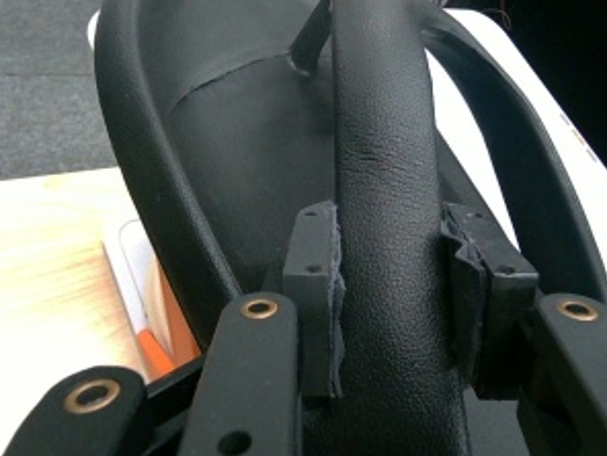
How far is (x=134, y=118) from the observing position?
108 millimetres

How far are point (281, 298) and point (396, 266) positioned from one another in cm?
3.1

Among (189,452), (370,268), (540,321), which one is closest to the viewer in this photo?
(189,452)

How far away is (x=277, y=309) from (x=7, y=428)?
0.807 ft

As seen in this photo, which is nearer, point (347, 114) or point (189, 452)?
point (189, 452)

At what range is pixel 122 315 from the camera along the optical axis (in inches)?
11.37

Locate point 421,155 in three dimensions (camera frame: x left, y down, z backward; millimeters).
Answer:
(-29, -18, -107)

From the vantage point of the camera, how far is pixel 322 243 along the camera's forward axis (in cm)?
8.6

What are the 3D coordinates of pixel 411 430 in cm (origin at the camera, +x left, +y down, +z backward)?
(-2.1, 3.9, -8.3)

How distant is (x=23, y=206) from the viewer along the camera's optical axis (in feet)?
0.99

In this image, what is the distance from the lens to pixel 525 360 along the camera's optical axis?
0.07m

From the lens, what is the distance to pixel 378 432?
83 millimetres

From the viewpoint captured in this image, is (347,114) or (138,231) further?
(138,231)

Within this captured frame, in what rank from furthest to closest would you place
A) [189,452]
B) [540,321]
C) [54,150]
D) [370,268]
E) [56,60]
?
[56,60] → [54,150] → [370,268] → [540,321] → [189,452]

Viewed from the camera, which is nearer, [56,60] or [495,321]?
[495,321]

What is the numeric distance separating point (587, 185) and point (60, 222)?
1.060 ft

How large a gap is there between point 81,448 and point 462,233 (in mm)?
75

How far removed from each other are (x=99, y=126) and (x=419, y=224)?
112.4 centimetres

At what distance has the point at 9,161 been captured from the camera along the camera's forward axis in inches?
38.13

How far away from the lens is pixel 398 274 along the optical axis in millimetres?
93

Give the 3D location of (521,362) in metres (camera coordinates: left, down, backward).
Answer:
(-0.038, 0.024, -0.074)

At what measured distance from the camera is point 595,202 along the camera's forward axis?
0.751ft

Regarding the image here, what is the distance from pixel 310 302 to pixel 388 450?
3.3cm
